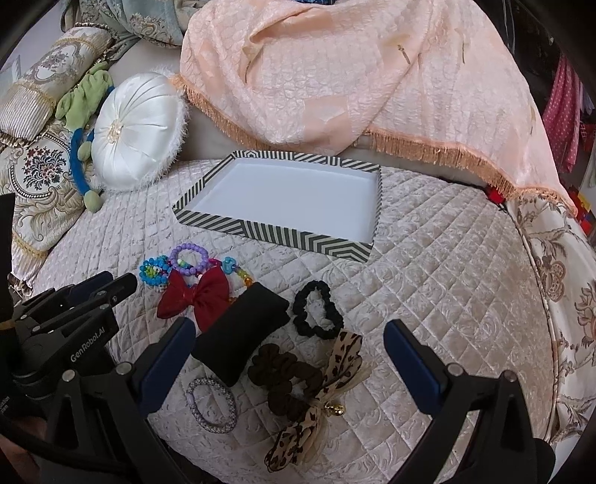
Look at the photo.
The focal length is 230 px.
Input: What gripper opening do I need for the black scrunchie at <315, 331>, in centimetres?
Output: 5 cm.
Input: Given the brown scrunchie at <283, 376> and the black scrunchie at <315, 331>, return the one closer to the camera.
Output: The brown scrunchie.
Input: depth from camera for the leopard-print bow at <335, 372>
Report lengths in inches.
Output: 7 in.
